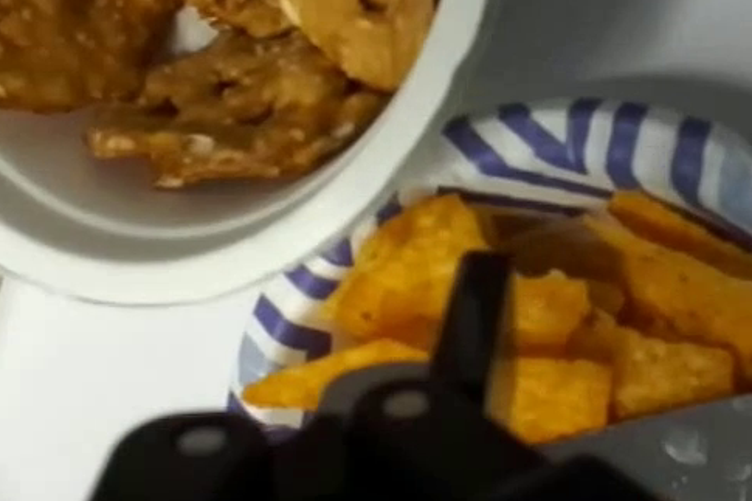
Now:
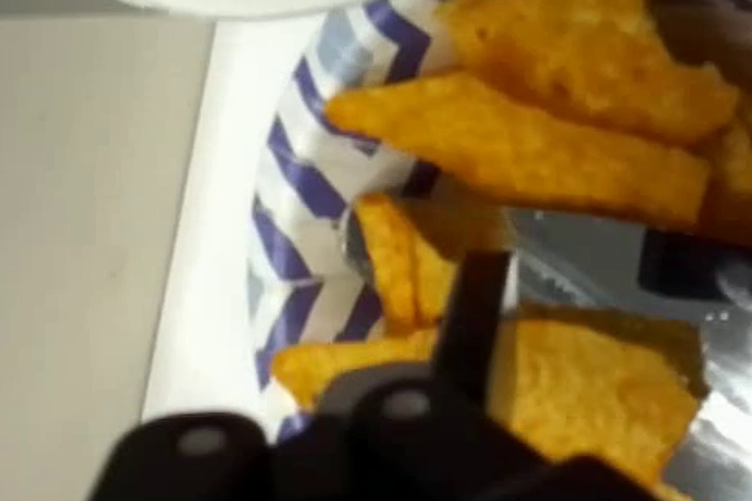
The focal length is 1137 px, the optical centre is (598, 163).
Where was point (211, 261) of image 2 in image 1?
[14, 356]
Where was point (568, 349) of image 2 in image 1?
out of view
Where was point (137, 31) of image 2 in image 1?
out of view
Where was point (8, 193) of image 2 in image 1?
out of view
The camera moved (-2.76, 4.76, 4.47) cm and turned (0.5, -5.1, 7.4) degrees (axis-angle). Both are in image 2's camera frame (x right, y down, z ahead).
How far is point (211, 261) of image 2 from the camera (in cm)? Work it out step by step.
Same point in image 1: (14, 356)
Lens distortion: small
With the camera's turn undone = (14, 356) rotated by (-0.5, 5.1, -7.4) degrees = (164, 423)
Disparity in y = 423 - 261 = 162 px
Pixels from centre = 423 - 163 = 260 px
Depth = (focal length * move down - pixels from centre * move ahead) / disparity = (1137 * 4.76 - 260 * 4.47) / 162 = (5412.12 - 1162.2) / 162 = 4249.92 / 162 = 26.2 cm
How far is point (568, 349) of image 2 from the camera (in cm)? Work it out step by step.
Same point in image 1: out of view, so can't triangulate
Depth: about 16.6 cm
